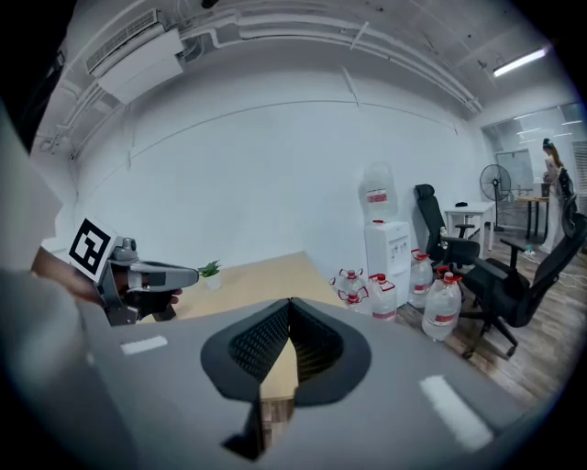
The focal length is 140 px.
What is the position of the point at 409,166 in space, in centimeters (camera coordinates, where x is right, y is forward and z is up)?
(140.8, 123.1, 76.9)

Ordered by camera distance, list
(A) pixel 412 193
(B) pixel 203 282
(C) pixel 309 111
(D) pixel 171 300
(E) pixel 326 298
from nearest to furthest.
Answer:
1. (D) pixel 171 300
2. (E) pixel 326 298
3. (B) pixel 203 282
4. (C) pixel 309 111
5. (A) pixel 412 193

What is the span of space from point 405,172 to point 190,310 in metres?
2.240

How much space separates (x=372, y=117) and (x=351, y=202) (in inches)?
41.12

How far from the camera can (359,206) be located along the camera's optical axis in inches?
48.23

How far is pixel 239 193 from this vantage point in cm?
112.3

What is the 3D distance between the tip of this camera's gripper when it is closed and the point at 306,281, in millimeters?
619

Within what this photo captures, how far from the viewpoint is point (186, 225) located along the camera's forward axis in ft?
3.633

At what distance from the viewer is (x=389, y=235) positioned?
96.8 cm

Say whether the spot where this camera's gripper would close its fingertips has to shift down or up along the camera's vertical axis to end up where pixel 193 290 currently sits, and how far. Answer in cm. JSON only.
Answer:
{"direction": "down", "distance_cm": 34.7}

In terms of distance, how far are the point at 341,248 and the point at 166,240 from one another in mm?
1703

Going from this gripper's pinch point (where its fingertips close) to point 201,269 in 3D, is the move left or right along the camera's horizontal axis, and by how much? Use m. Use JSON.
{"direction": "left", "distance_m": 0.558}

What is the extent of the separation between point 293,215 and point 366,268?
0.925 m

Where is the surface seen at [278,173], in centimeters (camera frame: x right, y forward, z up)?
(-9.2, 113.2, 50.8)

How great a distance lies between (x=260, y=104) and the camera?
103.9 centimetres

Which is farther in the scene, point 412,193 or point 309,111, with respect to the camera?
point 412,193

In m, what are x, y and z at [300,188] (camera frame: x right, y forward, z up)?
(0.097, 1.162, 0.377)

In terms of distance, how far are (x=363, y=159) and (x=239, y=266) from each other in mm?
1541

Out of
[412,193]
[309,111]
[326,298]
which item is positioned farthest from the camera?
[412,193]

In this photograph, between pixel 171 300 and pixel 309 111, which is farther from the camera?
pixel 309 111

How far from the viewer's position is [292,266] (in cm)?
92.5

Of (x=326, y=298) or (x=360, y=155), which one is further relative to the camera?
(x=360, y=155)

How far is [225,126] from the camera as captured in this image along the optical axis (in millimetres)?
1039

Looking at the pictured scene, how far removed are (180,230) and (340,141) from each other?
1.734m

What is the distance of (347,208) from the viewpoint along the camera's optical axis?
47.90 inches

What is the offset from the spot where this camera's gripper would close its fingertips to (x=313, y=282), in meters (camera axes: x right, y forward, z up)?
(0.127, 0.555, -0.195)

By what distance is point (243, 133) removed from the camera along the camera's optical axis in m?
1.065
